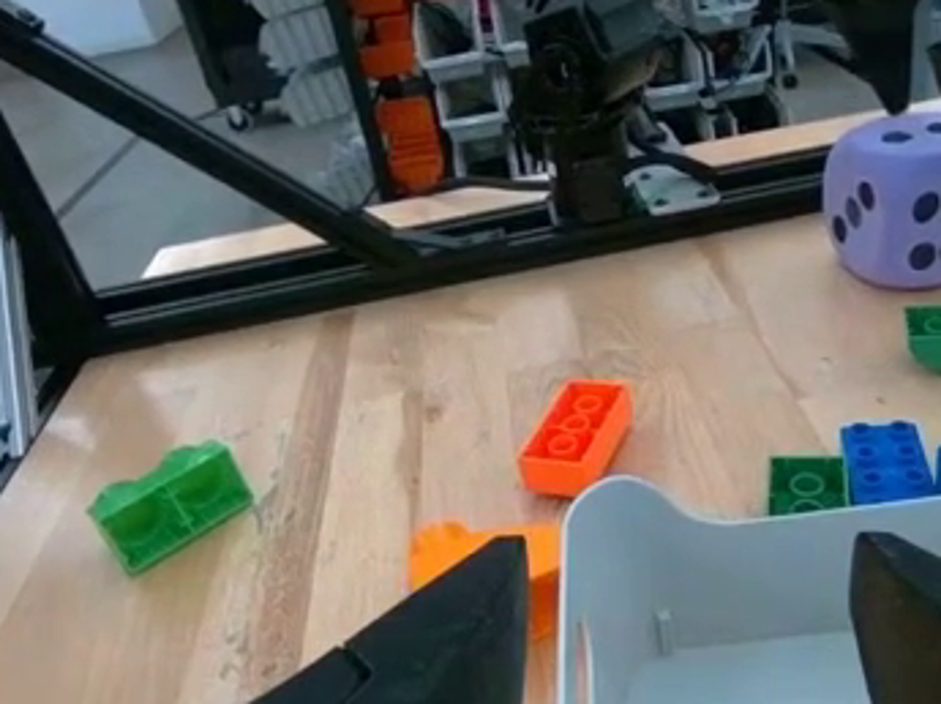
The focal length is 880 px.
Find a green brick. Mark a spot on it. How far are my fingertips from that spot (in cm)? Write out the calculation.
Where the fingertips would meet: pixel (687, 567), depth ≈ 10.9 cm
Green brick: pixel (156, 511), depth ≈ 39.7 cm
Ahead = object depth - fingertip depth = 39.7 - 10.9 = 28.8 cm
Right of the fingertips ≈ -21.2 cm
Down from the fingertips ≈ 2.4 cm
Distance = √(ahead² + right² + down²) = √(28.8² + (-21.2)² + 2.4²) = 35.8 cm
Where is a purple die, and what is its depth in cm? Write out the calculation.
Location: (915, 206)
Edge pixels: (917, 115), (917, 287)
Span in the image = 287 - 115 = 172 px
Physical span ≈ 9.3 cm
Depth = focal length · physical span / span in the image = 880 · 9.3 / 172 = 47.6 cm
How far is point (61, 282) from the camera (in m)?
0.554
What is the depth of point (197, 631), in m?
0.362
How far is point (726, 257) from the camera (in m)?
0.574
